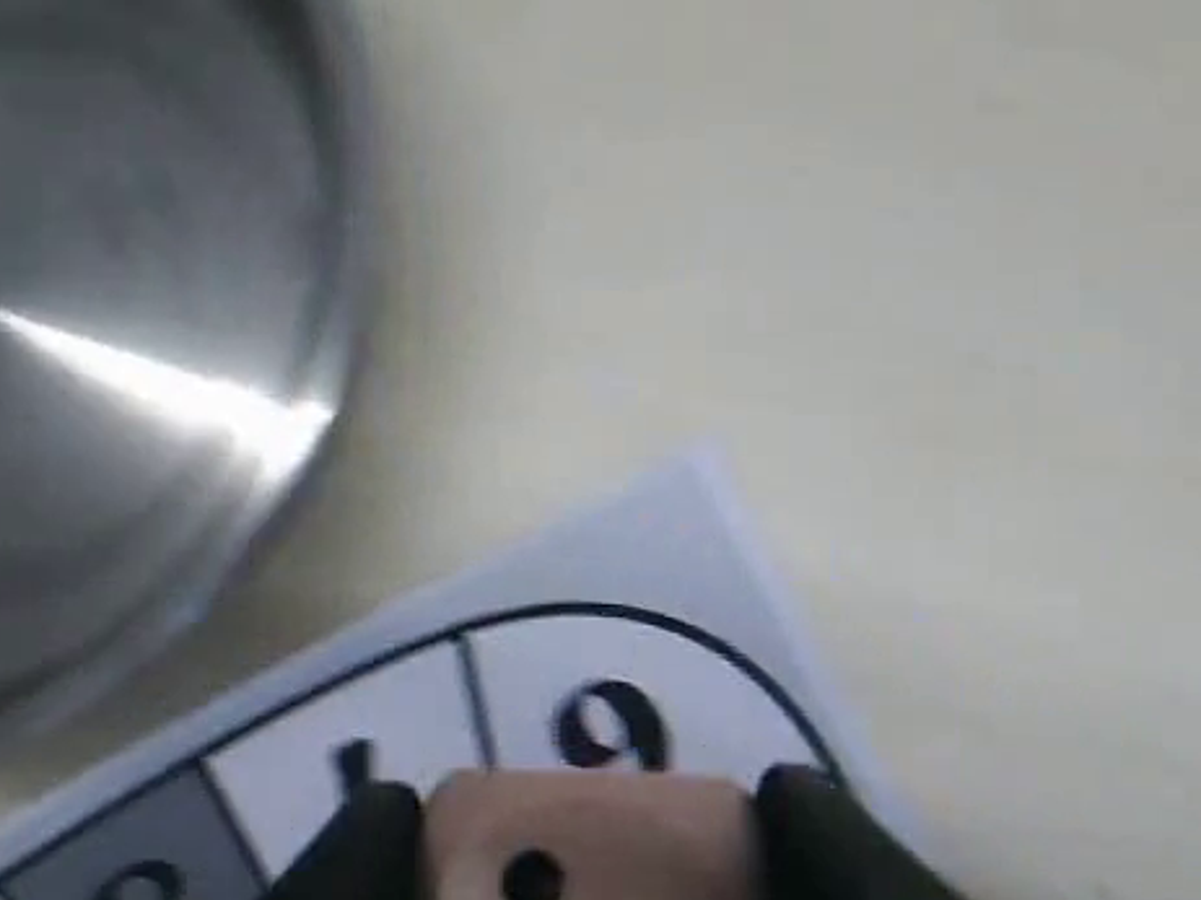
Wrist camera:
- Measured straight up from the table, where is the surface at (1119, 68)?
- Roughly 0.000m.
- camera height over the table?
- Roughly 0.236m.
